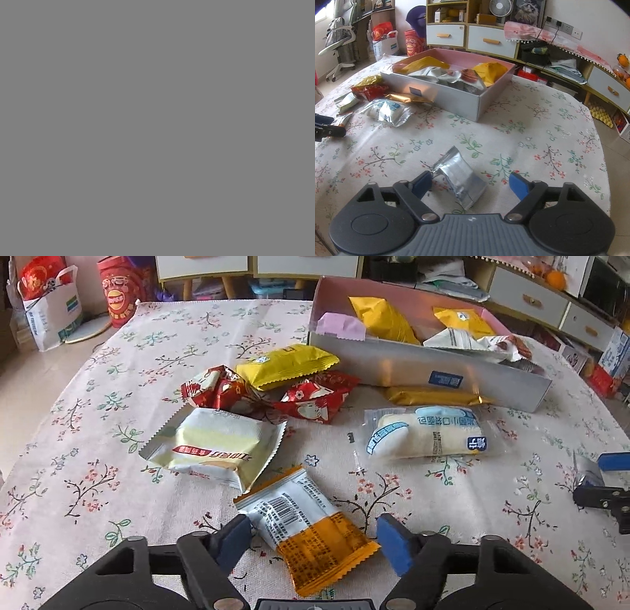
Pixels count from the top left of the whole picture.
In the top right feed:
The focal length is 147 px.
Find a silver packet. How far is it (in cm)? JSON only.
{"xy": [459, 177], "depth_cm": 12.7}
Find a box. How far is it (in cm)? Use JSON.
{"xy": [457, 98], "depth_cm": 20.7}
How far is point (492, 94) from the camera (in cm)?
23.5
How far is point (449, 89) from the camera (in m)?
0.201
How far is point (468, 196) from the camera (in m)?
0.127
